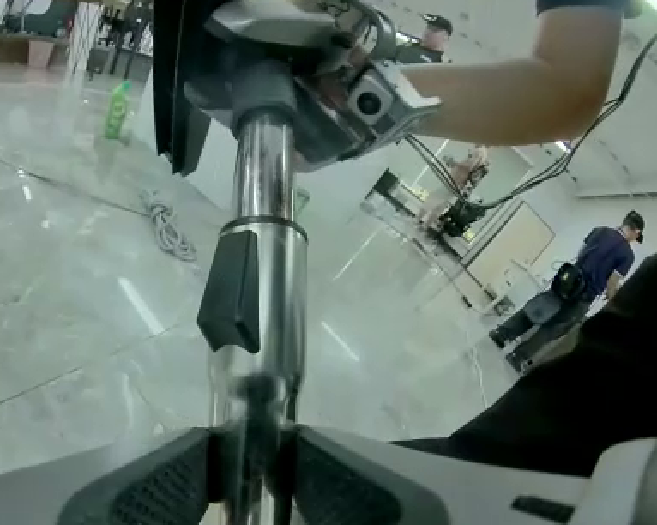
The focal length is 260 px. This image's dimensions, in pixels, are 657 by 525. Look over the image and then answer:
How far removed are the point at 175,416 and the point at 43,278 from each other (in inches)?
13.27

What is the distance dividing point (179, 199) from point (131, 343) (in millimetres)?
569

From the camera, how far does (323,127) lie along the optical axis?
0.683 feet

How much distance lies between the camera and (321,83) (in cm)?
20.3

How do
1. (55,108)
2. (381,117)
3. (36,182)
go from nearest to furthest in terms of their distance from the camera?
(381,117) → (36,182) → (55,108)

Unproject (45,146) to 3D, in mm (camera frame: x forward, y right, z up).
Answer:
(515, -884, 445)

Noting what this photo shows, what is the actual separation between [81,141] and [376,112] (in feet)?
3.59

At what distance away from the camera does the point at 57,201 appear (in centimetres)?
40.6

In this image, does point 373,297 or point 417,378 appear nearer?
point 417,378

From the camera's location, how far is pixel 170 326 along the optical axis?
0.39 metres

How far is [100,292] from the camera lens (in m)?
0.34

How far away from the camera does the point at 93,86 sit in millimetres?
1372

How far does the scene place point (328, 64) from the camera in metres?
0.19

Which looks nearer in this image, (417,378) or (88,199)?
(88,199)

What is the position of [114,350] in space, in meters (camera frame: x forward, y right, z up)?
(0.285, -0.314, -0.128)

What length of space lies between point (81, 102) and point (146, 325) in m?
1.67

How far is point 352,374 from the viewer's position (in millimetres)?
612

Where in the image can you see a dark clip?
[232, 289]

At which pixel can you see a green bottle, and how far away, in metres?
(117,108), 0.764 metres
